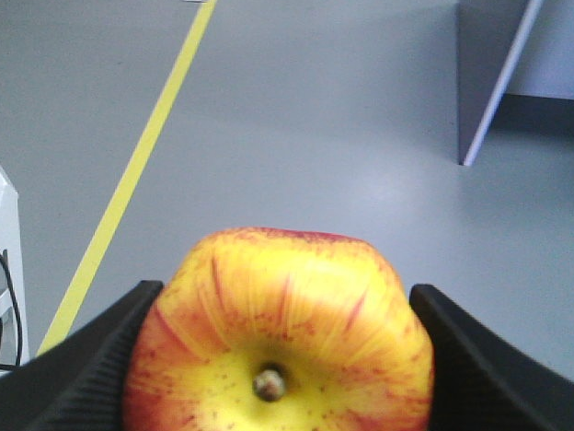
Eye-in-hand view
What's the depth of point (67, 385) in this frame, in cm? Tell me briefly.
The picture puts point (67, 385) at a depth of 7.7 centimeters.

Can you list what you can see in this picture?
I can see a red and yellow fruit between dark gripper fingers, a yellow line on a grey floor, part of a white object with a black cable at the left, and a grey structure at the upper right.

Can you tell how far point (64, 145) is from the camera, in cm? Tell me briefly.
The camera sees point (64, 145) at a depth of 155.6 centimeters.

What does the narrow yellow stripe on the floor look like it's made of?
It looks like yellow tape or paint.

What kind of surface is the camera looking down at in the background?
A smooth grey floor

